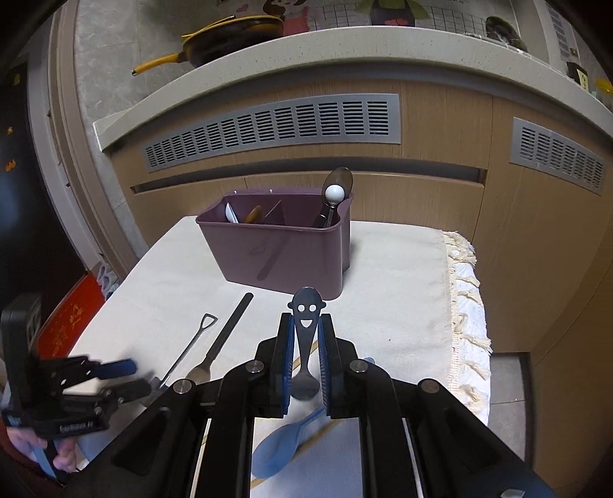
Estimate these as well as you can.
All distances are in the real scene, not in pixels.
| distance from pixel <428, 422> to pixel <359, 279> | 259 mm |
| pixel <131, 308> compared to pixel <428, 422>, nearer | pixel <428, 422> |
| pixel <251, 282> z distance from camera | 319 mm |
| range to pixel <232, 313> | 291 mm |
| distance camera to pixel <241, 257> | 290 mm |
